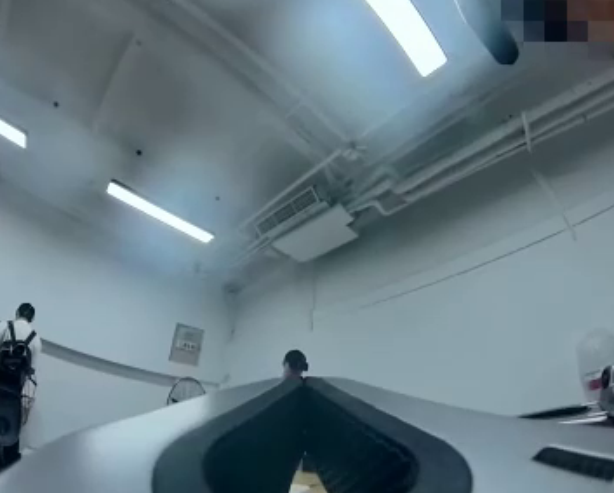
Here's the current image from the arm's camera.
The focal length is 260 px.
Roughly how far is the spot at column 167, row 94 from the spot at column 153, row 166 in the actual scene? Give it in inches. 37.7 inches.
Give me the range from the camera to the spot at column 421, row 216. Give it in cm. 266.0 centimetres.
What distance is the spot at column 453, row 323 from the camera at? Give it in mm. 2009 millimetres.
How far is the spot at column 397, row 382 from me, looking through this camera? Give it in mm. 2123 millimetres.
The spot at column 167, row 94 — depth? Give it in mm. 2140 millimetres.
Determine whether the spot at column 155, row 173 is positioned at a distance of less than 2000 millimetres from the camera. No.
